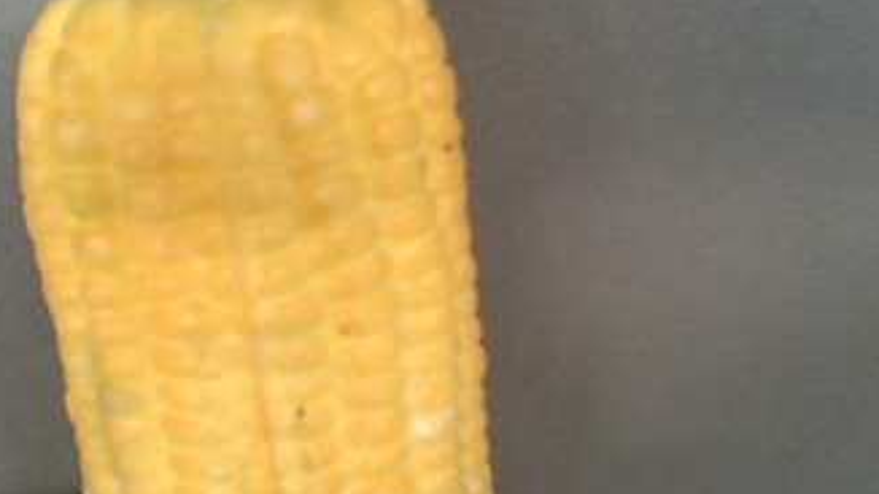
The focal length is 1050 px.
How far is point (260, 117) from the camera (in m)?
0.101
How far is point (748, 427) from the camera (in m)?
0.154
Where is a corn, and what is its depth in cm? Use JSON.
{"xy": [241, 130], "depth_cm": 10.1}
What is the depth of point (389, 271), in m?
0.106
